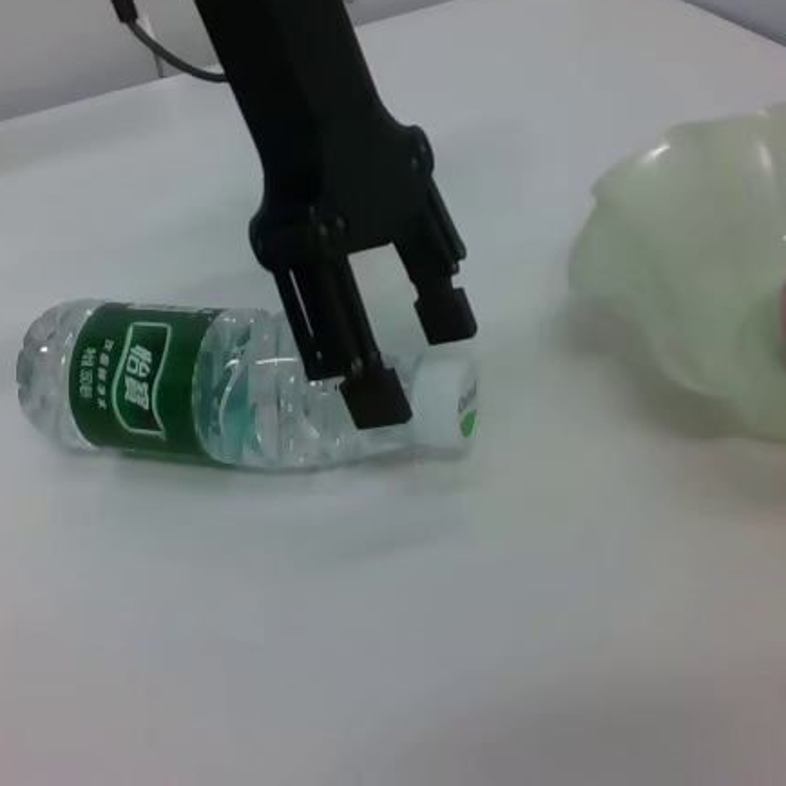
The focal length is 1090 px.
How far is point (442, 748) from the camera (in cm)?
31.5
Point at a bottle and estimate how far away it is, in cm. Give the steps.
Pixel: (238, 384)
Edges: (17, 368), (477, 408)
Size in pixels = sqrt((477 - 17)^2 + (408 - 368)^2) = 462 px
Real size ≈ 18.2 cm
Distance = focal length * real size / size in pixels = 1090 * 18.2 / 462 = 42.9 cm
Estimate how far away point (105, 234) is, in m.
0.618
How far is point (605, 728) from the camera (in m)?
0.311
